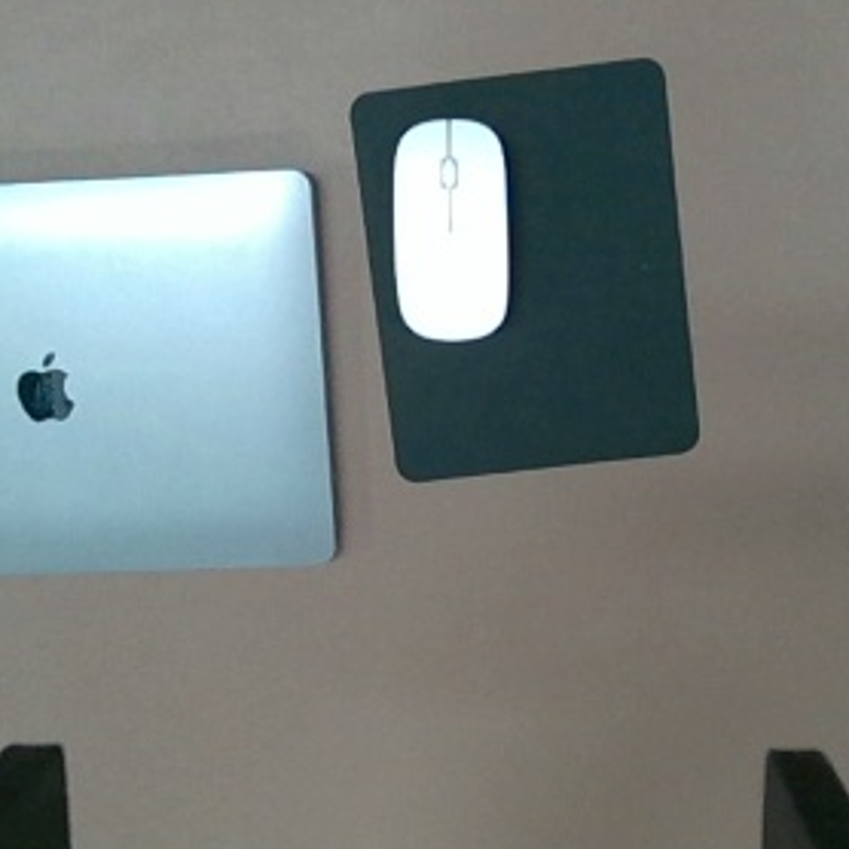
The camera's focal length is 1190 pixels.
Question: Suppose the laptop at (35, 380) gets nudged to the left in the picture; would it end up more centred?
Options: no | yes
Answer: no

Question: If this image were projected onto a thin screen and watched from in front of the screen, would the mouse at (450, 166) appear to the right or left of the laptop at (35, 380)?
Options: right | left
Answer: right

Question: Is a small cleared corner of the counter enough for the laptop at (35, 380) if it's enough for the mouse at (450, 166)?
Options: yes | no
Answer: no

